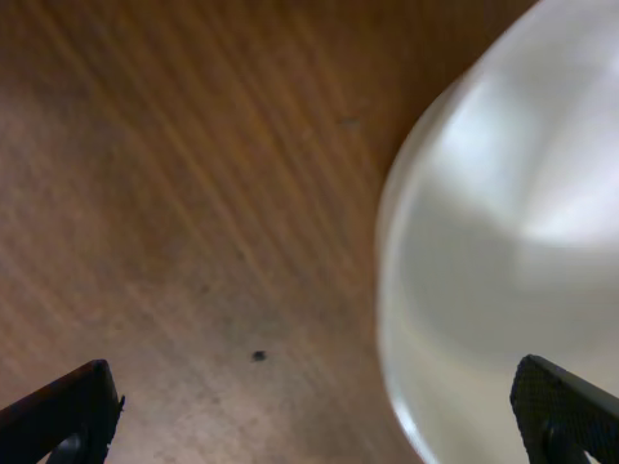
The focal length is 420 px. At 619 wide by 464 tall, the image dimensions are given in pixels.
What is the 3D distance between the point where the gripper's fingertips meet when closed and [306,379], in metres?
0.034

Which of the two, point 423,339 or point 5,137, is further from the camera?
point 423,339

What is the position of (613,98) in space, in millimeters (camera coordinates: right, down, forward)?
(82, -36, 110)

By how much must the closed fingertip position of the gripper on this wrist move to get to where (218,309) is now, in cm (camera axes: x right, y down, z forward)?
(-2.7, -1.2, 2.3)

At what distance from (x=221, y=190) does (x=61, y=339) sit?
0.062 metres

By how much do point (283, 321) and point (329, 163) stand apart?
0.047m

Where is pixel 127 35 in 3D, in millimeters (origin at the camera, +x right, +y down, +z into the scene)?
(-43, -46, 98)

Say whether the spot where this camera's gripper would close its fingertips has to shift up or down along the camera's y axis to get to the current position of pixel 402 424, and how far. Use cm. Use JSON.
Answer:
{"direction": "down", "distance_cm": 2.6}

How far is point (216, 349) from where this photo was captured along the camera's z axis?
0.122 metres

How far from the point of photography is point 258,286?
118 mm

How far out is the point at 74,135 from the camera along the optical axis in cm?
10.3

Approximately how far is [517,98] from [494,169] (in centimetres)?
1.9

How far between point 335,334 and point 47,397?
0.242ft

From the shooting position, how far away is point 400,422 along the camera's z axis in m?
0.130

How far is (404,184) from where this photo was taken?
0.111m

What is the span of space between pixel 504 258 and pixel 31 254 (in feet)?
0.425

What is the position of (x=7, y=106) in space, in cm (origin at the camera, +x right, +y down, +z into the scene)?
(-7.2, -3.0, 10.0)

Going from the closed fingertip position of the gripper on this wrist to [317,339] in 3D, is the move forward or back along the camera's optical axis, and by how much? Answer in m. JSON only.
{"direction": "forward", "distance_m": 0.029}

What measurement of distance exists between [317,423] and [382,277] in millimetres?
53

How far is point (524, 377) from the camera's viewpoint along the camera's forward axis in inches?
3.59

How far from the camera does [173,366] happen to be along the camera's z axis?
12.2 cm

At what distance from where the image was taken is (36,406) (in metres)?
0.072

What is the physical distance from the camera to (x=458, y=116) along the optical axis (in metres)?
0.107
